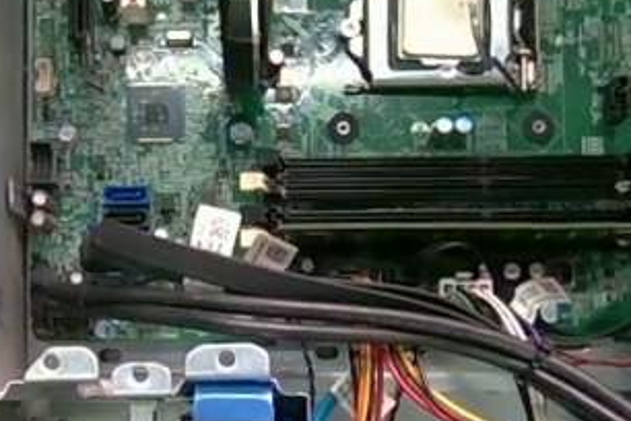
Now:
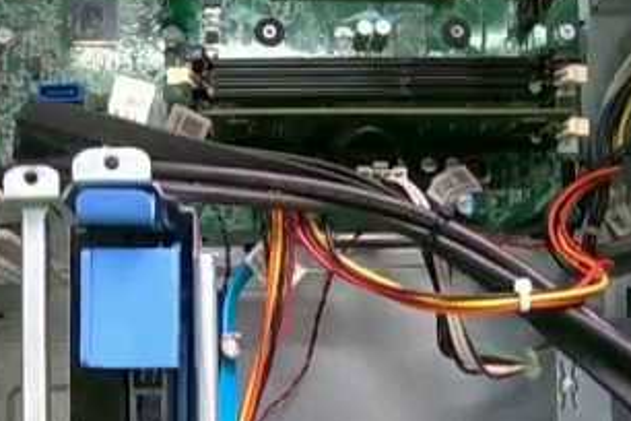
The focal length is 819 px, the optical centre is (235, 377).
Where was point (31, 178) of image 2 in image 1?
[141, 374]
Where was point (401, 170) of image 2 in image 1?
[485, 281]
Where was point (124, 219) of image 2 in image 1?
out of view
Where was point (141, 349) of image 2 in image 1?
out of view
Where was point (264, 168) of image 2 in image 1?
[353, 301]
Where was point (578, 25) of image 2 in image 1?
out of view
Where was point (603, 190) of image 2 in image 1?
out of view
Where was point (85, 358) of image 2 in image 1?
out of view
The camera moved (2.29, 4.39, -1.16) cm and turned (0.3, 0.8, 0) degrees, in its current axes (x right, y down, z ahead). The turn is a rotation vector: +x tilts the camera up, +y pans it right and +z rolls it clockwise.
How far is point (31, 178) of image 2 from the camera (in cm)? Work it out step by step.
Match in image 1: (141, 374)
Lens distortion: small
Corrected for the turn = (141, 374) rotated by (-0.3, -0.8, 0) degrees = (129, 378)
Parallax in y = 378 - 178 = 200 px
Pixels from centre = 378 - 377 = 1 px
Depth = (focal length * move down - pixels from centre * move ahead) / parallax = (819 * 4.39 - 1 * (-1.16)) / 200 = (3595.41 - (-1.16)) / 200 = 3596.57 / 200 = 18.0 cm
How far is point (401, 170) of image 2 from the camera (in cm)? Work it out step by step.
Match in image 1: (485, 281)
Lens distortion: small
Corrected for the turn = (485, 281) rotated by (-0.3, -0.8, 0) degrees = (472, 286)
Parallax in y = 286 - 170 = 116 px
Pixels from centre = 286 - 377 = -91 px
Depth = (focal length * move down - pixels from centre * move ahead) / parallax = (819 * 4.39 - (-91) * (-1.16)) / 116 = (3595.41 - 105.56) / 116 = 3489.85 / 116 = 30.1 cm
